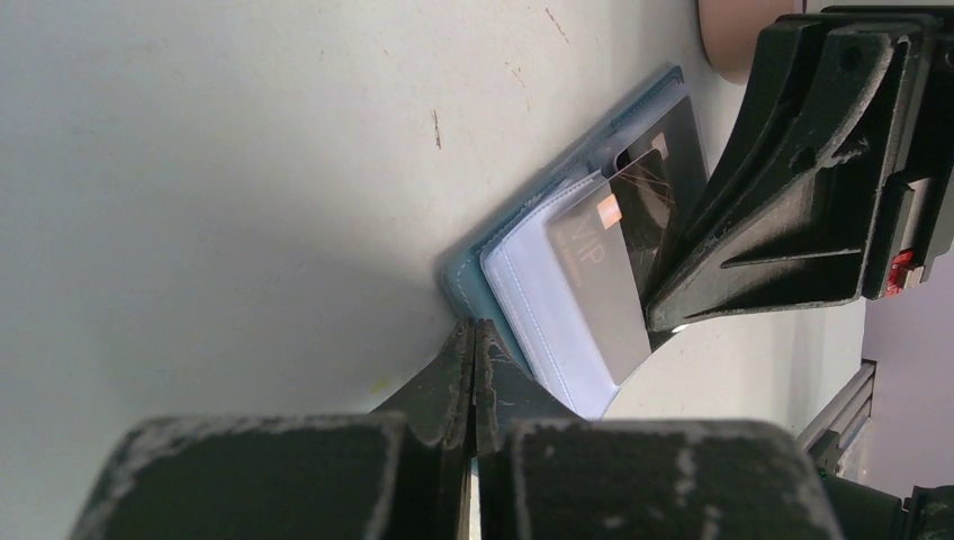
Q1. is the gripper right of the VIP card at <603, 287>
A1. No.

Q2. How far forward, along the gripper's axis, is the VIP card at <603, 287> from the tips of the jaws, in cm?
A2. 3 cm.

